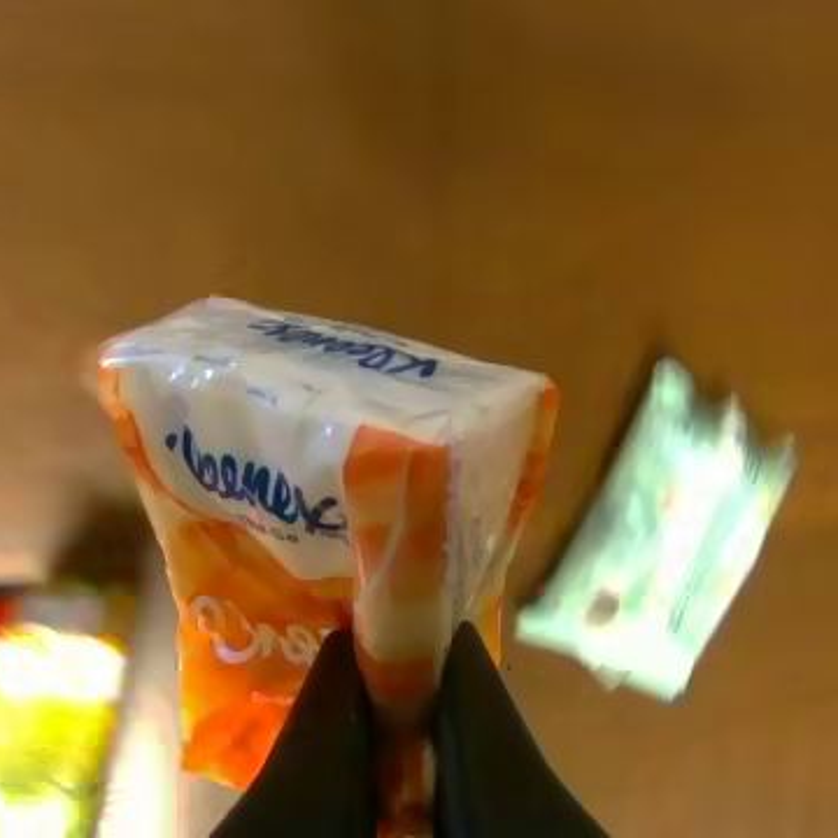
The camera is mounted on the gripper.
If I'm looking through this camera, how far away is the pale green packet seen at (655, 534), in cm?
Approx. 34.9cm.
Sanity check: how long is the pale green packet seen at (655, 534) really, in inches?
Approx. 5.9in.
